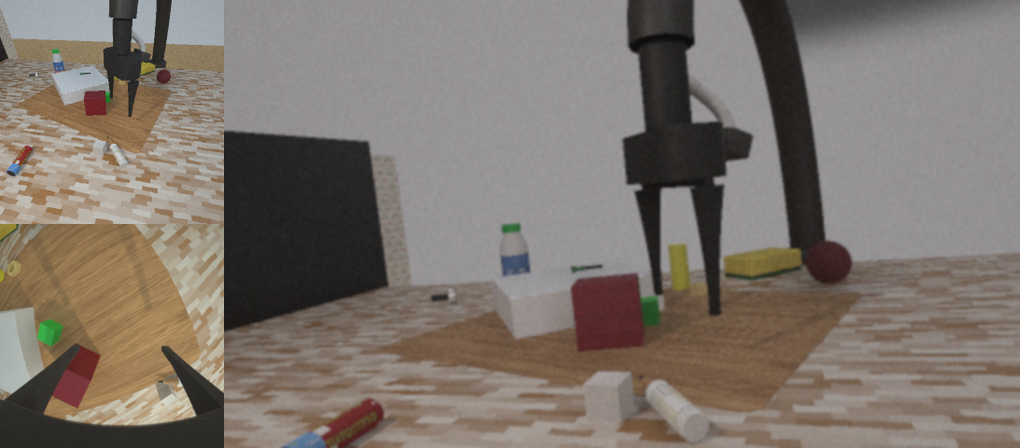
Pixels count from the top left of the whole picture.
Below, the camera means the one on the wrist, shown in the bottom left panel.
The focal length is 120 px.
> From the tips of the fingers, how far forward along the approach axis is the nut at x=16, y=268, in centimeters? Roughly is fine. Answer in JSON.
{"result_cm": 3}
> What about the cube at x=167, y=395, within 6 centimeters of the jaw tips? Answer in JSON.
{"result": false}
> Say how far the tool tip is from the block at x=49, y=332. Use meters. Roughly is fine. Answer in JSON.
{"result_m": 0.10}
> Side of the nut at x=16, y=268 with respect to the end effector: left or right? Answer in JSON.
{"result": "left"}
